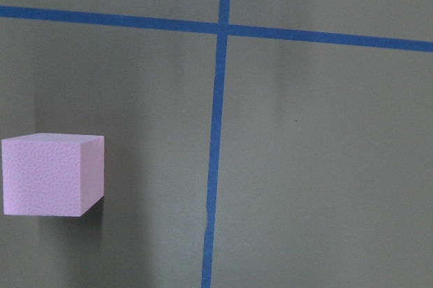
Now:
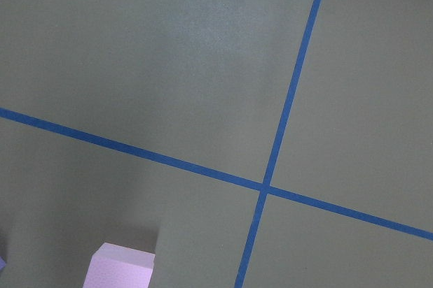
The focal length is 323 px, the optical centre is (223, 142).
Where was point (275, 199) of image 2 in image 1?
[237, 41]
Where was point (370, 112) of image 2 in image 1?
out of view
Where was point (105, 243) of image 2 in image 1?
[38, 133]
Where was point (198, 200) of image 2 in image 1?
[139, 61]
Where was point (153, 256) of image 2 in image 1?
[101, 137]
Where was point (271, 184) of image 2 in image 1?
[230, 22]
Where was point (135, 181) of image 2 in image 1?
[53, 52]
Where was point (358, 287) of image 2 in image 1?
[369, 132]
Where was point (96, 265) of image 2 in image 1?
[9, 151]
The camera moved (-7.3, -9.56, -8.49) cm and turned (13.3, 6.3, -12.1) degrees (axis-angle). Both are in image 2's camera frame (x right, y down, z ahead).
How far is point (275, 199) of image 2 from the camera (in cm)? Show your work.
Match in image 1: (237, 41)
Lens distortion: small
Corrected for the turn = (237, 41) rotated by (-13.3, -6.3, 12.1) degrees = (214, 120)
Parallax in y = 120 - 199 = -79 px
Pixels from centre = 120 - 142 = -22 px
Depth = (focal length * move down - pixels from centre * move ahead) / parallax = (323 * (-9.56) - (-22) * (-8.49)) / (-79) = (-3087.88 - 186.78) / (-79) = -3274.66 / (-79) = 41.5 cm
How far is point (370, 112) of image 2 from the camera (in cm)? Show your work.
Match in image 1: out of view, so can't triangulate
Depth ~ 44.4 cm
